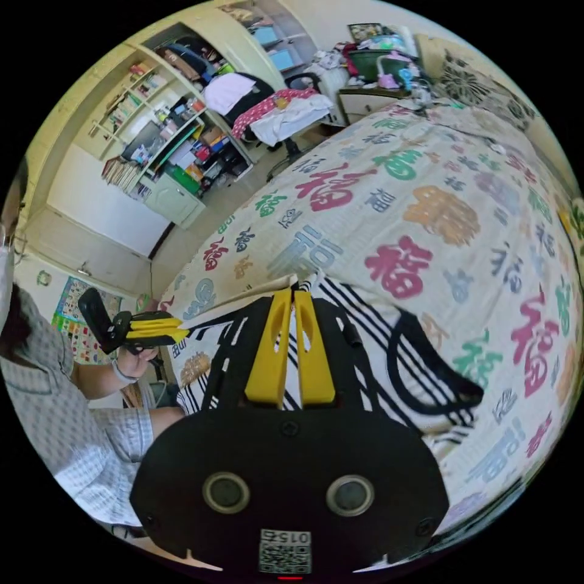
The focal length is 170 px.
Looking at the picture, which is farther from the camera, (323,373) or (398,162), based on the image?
(398,162)

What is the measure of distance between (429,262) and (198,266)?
519 mm

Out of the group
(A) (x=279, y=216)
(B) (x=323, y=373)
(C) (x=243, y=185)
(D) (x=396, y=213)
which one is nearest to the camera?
(B) (x=323, y=373)

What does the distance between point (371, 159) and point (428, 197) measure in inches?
6.79

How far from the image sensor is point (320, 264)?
28.5cm

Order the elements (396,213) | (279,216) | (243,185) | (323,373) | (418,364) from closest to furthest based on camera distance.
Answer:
1. (323,373)
2. (418,364)
3. (396,213)
4. (279,216)
5. (243,185)

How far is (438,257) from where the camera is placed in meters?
0.201

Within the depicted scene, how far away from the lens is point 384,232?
25.3 centimetres

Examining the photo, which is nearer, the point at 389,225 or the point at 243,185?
the point at 389,225

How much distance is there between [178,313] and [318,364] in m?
0.469

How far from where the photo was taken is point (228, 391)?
58 millimetres

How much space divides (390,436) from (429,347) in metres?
0.204

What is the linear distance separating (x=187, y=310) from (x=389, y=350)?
1.481 feet

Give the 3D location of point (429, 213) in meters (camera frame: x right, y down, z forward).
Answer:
(0.239, -0.143, 0.223)

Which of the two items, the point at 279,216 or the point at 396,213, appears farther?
the point at 279,216

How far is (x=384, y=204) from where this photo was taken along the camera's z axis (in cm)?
26.5

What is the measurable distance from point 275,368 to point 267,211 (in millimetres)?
396

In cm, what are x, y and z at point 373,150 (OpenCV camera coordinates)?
(20.5, -36.6, 31.3)

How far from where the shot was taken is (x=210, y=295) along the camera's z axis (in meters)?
0.375

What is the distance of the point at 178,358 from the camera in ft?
1.216

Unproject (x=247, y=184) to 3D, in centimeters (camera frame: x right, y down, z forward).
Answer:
(-35.6, -86.6, 115.0)

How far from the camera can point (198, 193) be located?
1403 mm

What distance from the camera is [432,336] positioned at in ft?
0.588
